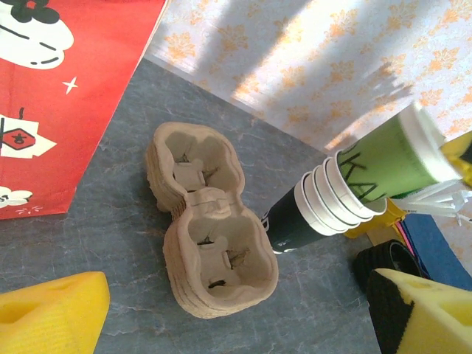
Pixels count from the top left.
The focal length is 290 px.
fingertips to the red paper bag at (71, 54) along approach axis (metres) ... 0.086
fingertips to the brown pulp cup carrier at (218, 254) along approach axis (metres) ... 0.183
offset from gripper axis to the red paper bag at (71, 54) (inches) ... left 3.3; up 2.5
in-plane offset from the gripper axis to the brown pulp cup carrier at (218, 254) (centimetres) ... left 1.9; down 14.5
